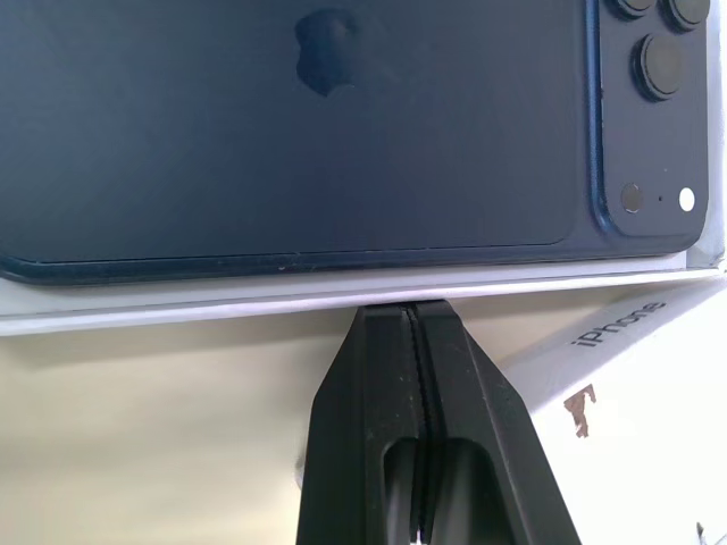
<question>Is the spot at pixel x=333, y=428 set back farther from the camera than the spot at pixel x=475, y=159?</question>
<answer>no</answer>
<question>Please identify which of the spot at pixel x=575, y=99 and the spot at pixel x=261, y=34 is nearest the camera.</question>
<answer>spot at pixel x=261, y=34</answer>
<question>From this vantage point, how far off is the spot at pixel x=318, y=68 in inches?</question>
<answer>3.1</answer>
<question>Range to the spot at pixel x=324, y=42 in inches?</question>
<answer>3.1</answer>
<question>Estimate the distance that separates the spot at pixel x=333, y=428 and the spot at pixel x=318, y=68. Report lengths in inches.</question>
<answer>2.4</answer>
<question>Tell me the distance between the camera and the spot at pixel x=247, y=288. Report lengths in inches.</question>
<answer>3.2</answer>
